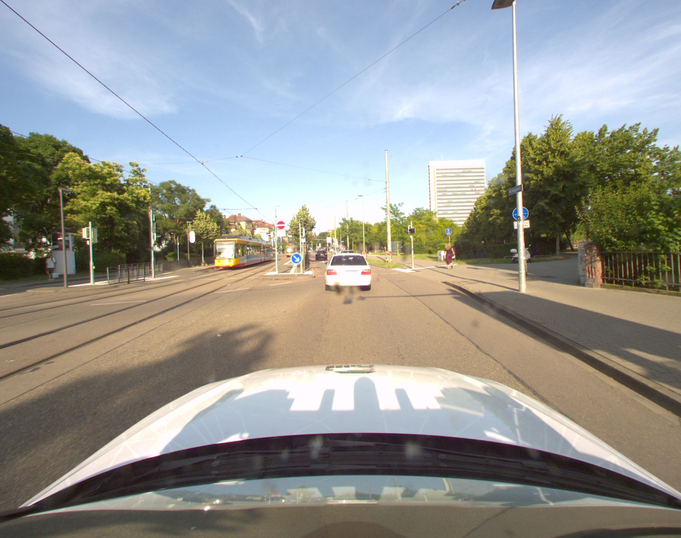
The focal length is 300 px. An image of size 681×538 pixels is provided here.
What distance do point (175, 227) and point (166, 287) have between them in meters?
41.4

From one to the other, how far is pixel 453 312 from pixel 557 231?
24665 millimetres

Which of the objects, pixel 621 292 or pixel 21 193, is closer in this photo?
pixel 621 292

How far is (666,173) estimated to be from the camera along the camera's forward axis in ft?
83.7

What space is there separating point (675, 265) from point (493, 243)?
78.1 feet

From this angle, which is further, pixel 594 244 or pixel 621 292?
pixel 594 244

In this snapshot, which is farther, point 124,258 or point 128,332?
point 124,258

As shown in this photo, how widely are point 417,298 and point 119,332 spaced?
24.5 ft

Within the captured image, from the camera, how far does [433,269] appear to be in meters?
19.3

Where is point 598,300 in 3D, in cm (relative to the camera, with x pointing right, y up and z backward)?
(589, -69, -676)

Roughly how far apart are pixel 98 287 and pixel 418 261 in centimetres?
2367

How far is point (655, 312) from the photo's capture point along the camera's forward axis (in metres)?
5.40

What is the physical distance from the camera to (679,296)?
6.51 metres

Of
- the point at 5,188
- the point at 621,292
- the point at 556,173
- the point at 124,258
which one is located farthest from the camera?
the point at 124,258

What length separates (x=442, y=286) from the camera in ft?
38.0

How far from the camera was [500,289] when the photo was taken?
9239 mm

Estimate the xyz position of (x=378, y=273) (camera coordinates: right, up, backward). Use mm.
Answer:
(2459, -255, -18888)

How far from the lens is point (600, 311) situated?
5.81 meters

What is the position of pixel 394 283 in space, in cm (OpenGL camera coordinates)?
(244, -63, -1340)

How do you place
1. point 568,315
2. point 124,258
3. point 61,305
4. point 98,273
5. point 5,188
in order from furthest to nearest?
point 124,258, point 98,273, point 5,188, point 61,305, point 568,315

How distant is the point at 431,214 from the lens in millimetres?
78184

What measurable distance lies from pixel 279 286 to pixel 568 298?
396 inches

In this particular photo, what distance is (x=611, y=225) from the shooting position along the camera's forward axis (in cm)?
809
